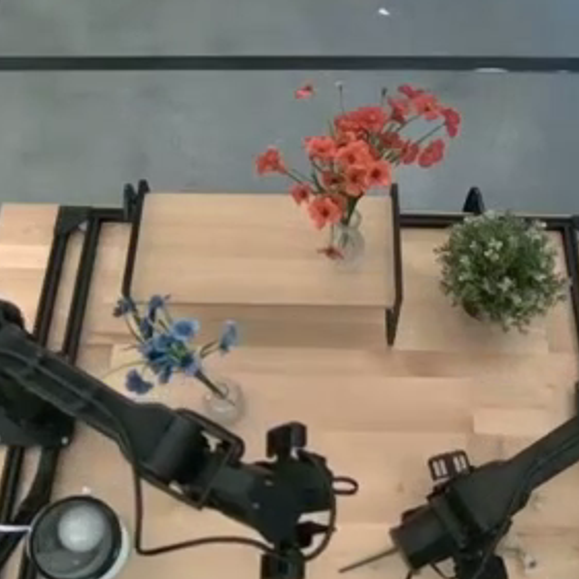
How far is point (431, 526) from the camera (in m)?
0.773
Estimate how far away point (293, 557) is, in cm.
70.1
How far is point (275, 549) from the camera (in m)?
0.715
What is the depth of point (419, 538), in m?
0.769
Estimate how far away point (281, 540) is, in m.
0.727
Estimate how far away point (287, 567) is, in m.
0.695
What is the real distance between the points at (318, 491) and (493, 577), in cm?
32.3
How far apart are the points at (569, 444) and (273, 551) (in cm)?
33.5
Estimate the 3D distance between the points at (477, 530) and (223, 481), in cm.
29.2
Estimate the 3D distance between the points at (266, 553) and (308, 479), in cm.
10.1
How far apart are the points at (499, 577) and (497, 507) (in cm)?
19.7
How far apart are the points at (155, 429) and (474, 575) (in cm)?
48.2
